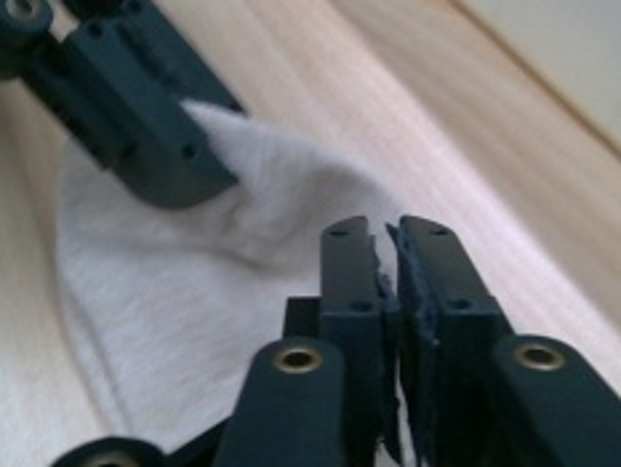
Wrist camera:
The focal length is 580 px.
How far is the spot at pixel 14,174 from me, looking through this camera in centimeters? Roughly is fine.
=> The camera is 17 cm from the spot at pixel 14,174.
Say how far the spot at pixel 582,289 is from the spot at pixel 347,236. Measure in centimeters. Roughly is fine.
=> The distance is about 9 cm.
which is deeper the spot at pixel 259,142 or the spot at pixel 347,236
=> The spot at pixel 259,142.
